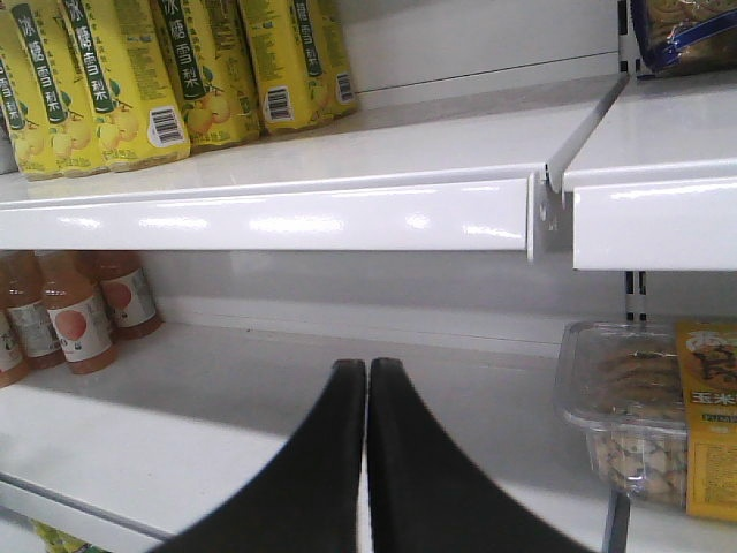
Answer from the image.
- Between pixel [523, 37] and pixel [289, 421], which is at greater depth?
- Pixel [289, 421]
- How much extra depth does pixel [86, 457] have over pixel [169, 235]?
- 12.2 inches
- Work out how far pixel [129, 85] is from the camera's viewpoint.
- 17.0 inches
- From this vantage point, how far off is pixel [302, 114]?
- 20.5 inches
